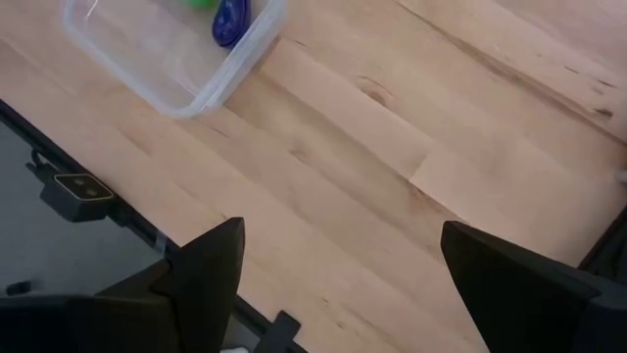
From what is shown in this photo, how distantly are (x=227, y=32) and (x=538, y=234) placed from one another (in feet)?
1.14

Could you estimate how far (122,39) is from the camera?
0.36 meters

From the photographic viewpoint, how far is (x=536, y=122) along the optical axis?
0.29m

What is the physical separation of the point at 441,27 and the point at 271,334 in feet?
1.13

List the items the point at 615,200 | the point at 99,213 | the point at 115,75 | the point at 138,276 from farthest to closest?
the point at 115,75 > the point at 99,213 > the point at 615,200 > the point at 138,276

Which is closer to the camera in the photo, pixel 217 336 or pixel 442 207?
pixel 217 336

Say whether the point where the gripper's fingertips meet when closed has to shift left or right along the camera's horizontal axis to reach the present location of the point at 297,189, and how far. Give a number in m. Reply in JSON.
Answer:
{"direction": "left", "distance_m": 0.025}

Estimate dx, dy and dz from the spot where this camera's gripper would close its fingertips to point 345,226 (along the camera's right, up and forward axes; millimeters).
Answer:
(23, -30, 205)

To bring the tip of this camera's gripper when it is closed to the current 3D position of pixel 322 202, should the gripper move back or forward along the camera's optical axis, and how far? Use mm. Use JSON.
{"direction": "forward", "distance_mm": 209}

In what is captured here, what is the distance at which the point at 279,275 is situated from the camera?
12.66 inches

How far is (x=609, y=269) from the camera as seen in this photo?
10.67 inches

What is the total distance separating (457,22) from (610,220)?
0.23 m

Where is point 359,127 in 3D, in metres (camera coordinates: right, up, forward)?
(0.047, 0.050, 0.315)

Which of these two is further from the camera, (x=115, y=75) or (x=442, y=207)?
(x=115, y=75)

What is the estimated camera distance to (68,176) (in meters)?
0.32

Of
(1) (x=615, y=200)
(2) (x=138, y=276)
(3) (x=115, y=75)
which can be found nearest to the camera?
(2) (x=138, y=276)

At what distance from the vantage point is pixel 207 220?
0.33 m

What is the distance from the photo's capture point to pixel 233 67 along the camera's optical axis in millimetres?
314

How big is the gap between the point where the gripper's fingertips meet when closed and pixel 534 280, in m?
0.06

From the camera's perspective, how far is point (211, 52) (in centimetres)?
34.0

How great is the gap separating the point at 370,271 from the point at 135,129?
295 mm

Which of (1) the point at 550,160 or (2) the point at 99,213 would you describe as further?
(2) the point at 99,213

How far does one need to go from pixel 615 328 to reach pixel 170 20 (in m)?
0.41

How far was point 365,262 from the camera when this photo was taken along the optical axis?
0.31 meters

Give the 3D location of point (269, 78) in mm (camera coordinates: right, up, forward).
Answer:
(-44, 104, 330)

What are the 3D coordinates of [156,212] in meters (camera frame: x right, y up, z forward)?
(-0.169, -0.037, 0.343)

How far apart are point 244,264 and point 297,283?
58 millimetres
